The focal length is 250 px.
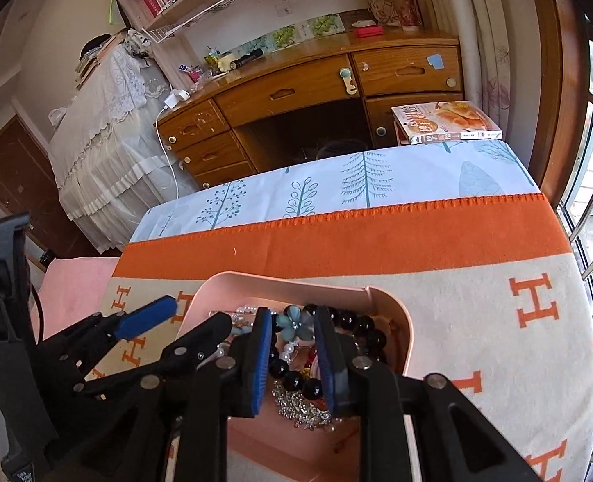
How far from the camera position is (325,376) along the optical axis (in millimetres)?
79

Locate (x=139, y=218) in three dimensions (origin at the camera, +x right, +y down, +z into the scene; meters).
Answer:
(-0.962, -0.147, 1.316)

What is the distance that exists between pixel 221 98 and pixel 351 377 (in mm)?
944

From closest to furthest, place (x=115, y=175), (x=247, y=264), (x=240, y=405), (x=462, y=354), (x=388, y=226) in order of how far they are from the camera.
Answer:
(x=240, y=405) → (x=462, y=354) → (x=388, y=226) → (x=247, y=264) → (x=115, y=175)

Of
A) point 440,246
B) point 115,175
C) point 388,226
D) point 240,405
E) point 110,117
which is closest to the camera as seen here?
point 240,405

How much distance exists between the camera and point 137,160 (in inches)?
37.70

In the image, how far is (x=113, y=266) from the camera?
0.672 metres

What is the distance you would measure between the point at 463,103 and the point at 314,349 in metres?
0.706

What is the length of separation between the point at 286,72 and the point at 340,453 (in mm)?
869

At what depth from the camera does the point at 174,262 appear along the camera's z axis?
324 millimetres

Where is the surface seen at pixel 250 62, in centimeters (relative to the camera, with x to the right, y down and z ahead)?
(-20.9, -83.7, 94.5)

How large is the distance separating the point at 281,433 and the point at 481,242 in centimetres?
23.3

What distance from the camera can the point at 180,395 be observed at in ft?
0.209

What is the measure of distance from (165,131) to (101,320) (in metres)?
1.022

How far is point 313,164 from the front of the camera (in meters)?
0.344

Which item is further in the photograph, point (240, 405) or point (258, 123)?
point (258, 123)

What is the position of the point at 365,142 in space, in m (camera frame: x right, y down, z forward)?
(0.297, -0.423, 0.988)

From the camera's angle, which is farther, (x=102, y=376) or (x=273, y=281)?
(x=102, y=376)

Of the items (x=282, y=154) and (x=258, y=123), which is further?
(x=282, y=154)

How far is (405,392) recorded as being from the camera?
0.213 ft

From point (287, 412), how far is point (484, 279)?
187 millimetres

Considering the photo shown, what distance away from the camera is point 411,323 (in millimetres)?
125

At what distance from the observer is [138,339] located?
0.263 meters
